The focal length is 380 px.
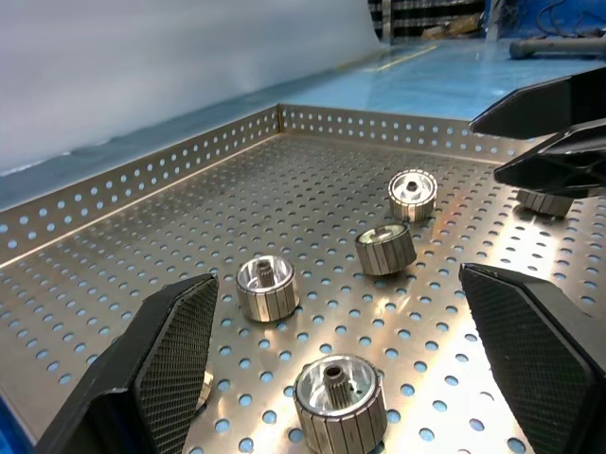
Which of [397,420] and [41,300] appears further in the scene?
[41,300]

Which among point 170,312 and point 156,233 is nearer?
point 170,312

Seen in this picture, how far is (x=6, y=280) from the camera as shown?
0.927 ft

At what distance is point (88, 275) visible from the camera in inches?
11.04

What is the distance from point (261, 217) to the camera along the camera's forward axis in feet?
1.103

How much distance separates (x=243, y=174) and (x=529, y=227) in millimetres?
284

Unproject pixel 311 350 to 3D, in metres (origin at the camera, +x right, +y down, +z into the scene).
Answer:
(0.005, 0.067, 0.205)

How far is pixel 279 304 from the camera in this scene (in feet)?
0.727

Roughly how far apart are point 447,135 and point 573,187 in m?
0.273

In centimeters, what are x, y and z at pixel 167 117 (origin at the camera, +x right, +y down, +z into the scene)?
(-22.5, -18.4, 61.5)

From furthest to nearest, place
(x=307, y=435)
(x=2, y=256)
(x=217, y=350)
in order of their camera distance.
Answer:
1. (x=2, y=256)
2. (x=217, y=350)
3. (x=307, y=435)

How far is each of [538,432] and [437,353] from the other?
0.127m

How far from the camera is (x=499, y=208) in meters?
0.309

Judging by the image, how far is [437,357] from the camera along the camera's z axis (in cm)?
19.2

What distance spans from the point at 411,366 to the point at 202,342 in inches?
5.29

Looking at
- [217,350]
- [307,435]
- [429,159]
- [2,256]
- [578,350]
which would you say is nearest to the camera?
[578,350]

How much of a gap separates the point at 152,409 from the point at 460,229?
0.271 m

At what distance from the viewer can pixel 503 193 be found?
32.9 cm

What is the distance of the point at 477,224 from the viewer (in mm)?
292

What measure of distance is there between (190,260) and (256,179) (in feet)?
0.488

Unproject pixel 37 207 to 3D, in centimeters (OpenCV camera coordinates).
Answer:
(-22.2, -1.8, 30.8)

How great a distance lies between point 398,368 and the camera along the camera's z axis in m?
0.188

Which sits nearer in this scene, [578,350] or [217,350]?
[578,350]
